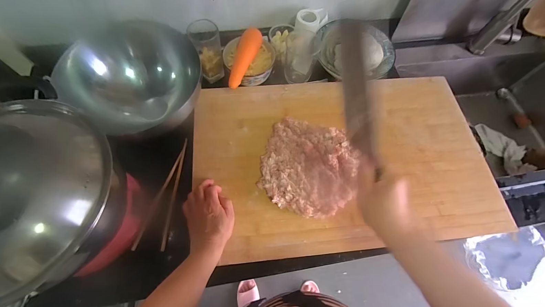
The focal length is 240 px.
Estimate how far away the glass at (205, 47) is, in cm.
56.7
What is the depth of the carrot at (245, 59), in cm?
55.0
